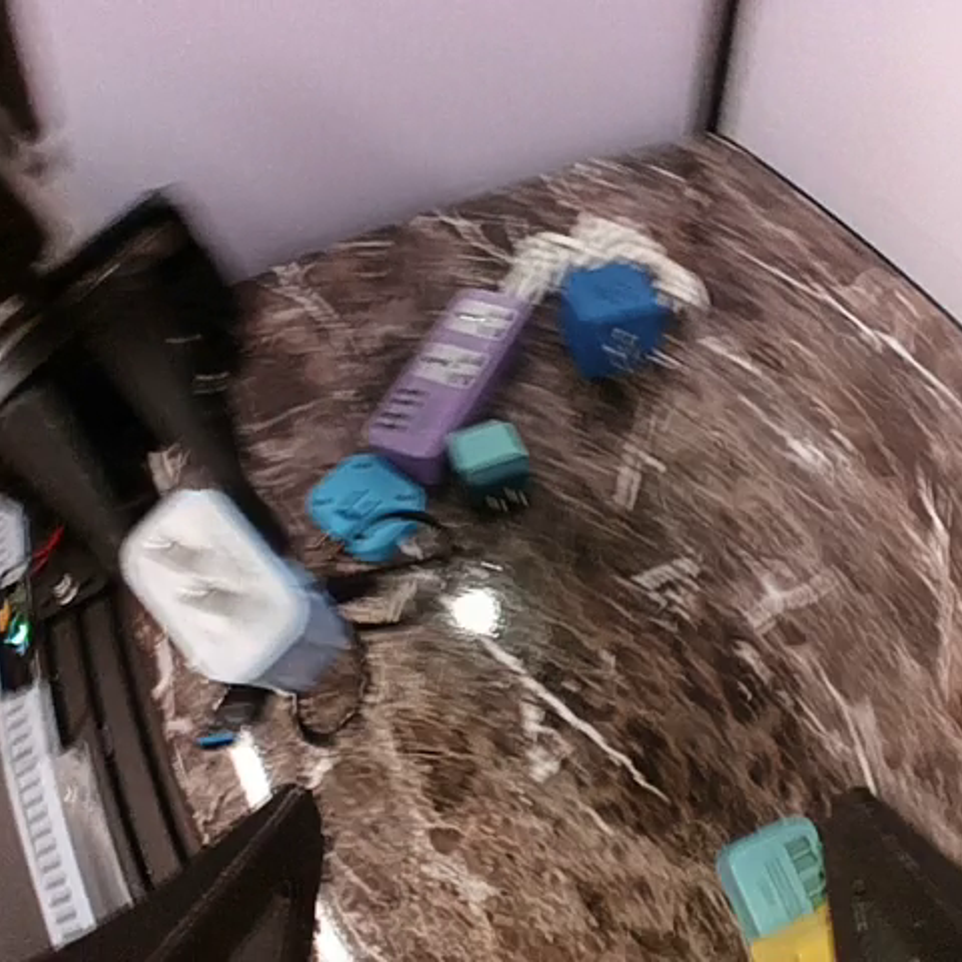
<question>If the column index for the purple power strip were accidentally copied from the blue cube at pixel (614, 311), would it be too large or too small, with columns numbered left to right?</question>
<answer>Too large.</answer>
<question>In a horizontally flipped copy of this image, which side of the purple power strip would the blue cube at pixel (614, 311) be on, left or right?</question>
<answer>Left.</answer>
